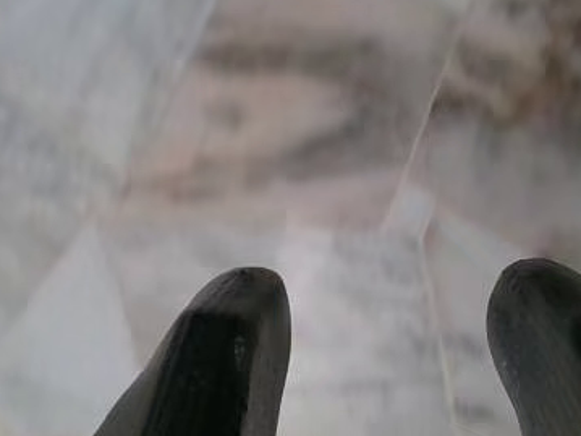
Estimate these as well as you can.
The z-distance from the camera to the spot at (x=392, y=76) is 81.7 centimetres.
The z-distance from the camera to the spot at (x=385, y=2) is 85.3 centimetres.
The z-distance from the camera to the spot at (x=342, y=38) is 84.5 centimetres.
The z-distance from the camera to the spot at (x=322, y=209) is 76.8 centimetres.
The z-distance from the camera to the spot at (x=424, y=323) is 70.3 centimetres.
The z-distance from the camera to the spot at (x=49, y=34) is 90.9 centimetres.
